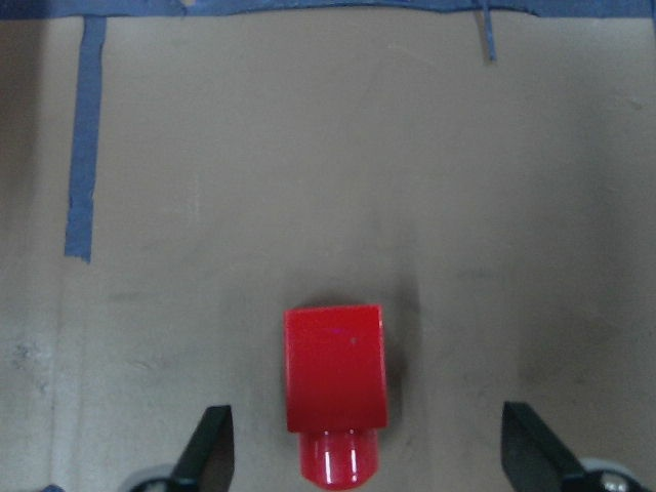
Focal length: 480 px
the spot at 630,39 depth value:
19.7 centimetres
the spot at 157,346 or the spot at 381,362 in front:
the spot at 381,362
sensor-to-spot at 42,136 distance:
19.0 centimetres
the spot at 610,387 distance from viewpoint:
17.8 centimetres
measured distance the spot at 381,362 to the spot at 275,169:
8.6 centimetres
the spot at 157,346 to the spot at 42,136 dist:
9.6 centimetres
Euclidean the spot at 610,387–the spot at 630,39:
14.2 centimetres
